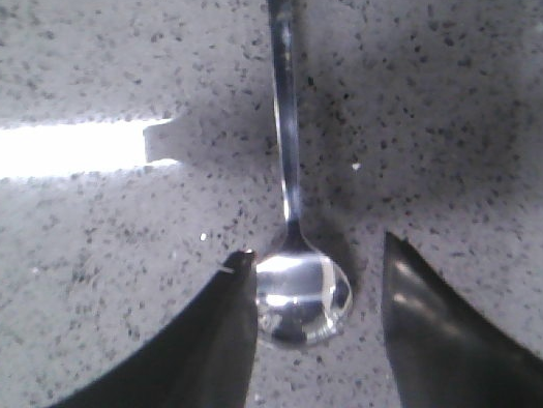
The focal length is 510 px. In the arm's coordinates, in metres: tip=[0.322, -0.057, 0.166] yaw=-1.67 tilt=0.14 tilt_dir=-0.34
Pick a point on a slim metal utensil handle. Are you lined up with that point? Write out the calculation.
Slim metal utensil handle: pixel (288, 164)
Where the gripper would land: (318, 206)
Gap right in the picture ≈ -0.010 m
Gap up in the picture ≈ 0.015 m
Picture right, in the arm's axes = (cos(yaw), sin(yaw)) = (cos(-1.67), sin(-1.67)) = (-0.099, -0.995)
Picture up, in the arm's axes = (-sin(yaw), cos(yaw)) = (0.995, -0.099)
Move = gap right × picture right + gap up × picture up = -0.010 × (-0.099, -0.995) + 0.015 × (0.995, -0.099) = (0.016, 0.008) m
Goal = tip + move = (0.322, -0.057) + (0.016, 0.008) = (0.338, -0.049) m
Length of the move = √(0.016² + 0.008²) = 0.018 m
Lined up (within 0.02 m)? 0.018 < 0.02, so yes
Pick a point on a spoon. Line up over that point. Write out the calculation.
Spoon: pixel (303, 289)
Where the gripper would land: (318, 206)
Gap right in the picture ≈ -0.006 m
Gap up in the picture ≈ -0.030 m
Picture right, in the arm's axes = (cos(yaw), sin(yaw)) = (cos(-1.67), sin(-1.67)) = (-0.099, -0.995)
Picture up, in the arm's axes = (-sin(yaw), cos(yaw)) = (0.995, -0.099)
Move = gap right × picture right + gap up × picture up = -0.006 × (-0.099, -0.995) + (-0.030) × (0.995, -0.099) = (-0.029, 0.009) m
Goal = tip + move = (0.322, -0.057) + (-0.029, 0.009) = (0.293, -0.048) m
Length of the move = √((-0.029)² + 0.009²) = 0.030 m
Already lined up (within 0.02 m)? 0.030 ≥ 0.02, so no
